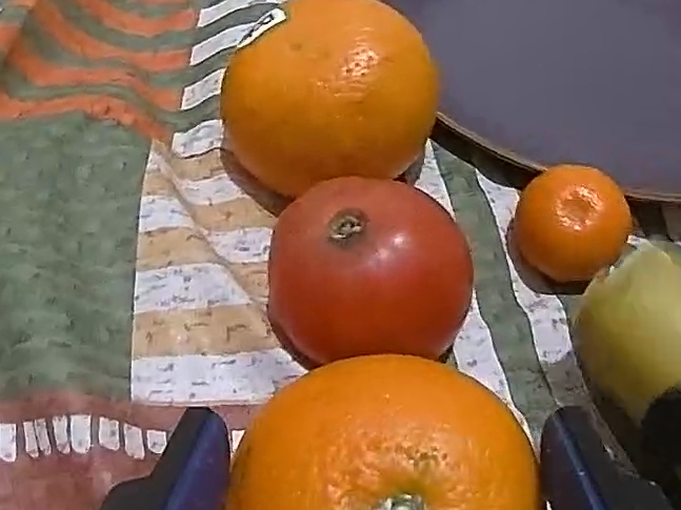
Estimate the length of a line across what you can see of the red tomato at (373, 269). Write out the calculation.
True size ≈ 4.9 cm
Edge pixels: (267, 277), (473, 263)
Apparent size = √((473 - 267)² + (277 - 263)²) = 206 px
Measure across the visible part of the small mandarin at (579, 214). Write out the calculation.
True size ≈ 3.7 cm
Edge pixels: (525, 269), (613, 181)
Apparent size = √((613 - 525)² + (269 - 181)²) = 124 px
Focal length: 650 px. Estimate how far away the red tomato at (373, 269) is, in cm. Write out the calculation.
Distance from the camera = focal length · true size / apparent size = 650 · 4.9 / 206 = 15.5 cm
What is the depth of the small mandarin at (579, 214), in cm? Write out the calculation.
Distance from the camera = focal length · true size / apparent size = 650 · 3.7 / 124 = 19.4 cm
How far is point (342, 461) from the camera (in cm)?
10.7
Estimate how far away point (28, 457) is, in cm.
13.1
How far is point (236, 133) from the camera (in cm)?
18.5
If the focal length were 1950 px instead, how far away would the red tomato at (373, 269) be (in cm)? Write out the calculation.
Distance from the camera = focal length · true size / apparent size = 1950 · 4.9 / 206 = 46.4 cm
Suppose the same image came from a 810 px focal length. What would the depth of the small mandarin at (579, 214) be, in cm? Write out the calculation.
Distance from the camera = focal length · true size / apparent size = 810 · 3.7 / 124 = 24.2 cm
